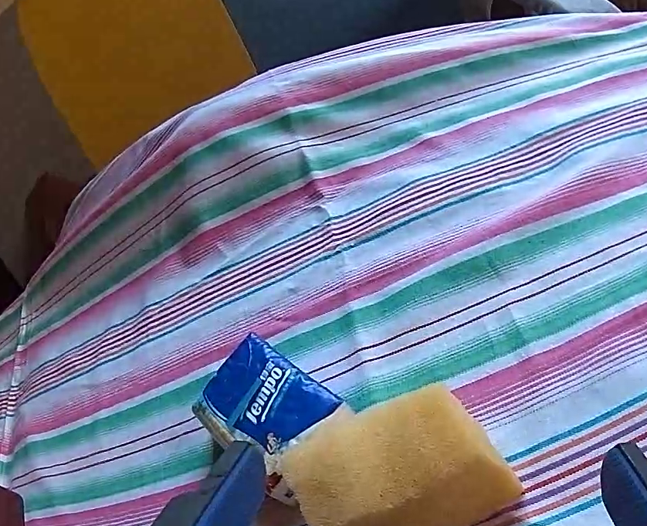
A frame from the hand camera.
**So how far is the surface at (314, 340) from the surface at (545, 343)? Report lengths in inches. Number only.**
4.7

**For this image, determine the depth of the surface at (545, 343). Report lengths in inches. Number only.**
7.6

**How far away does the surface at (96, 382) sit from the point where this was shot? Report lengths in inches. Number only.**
12.4

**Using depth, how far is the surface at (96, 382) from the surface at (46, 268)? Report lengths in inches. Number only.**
6.9

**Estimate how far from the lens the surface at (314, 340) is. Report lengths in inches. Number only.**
9.9

